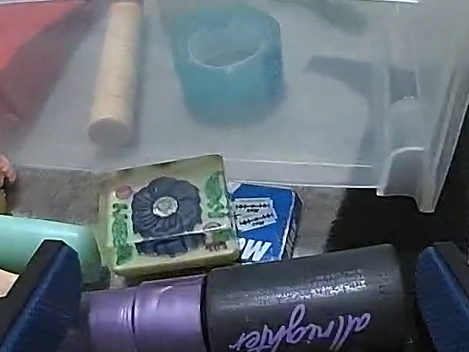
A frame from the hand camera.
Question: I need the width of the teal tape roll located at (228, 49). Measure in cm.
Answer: Roughly 2.6 cm.

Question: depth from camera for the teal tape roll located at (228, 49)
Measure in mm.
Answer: The teal tape roll located at (228, 49) sits about 119 mm away.

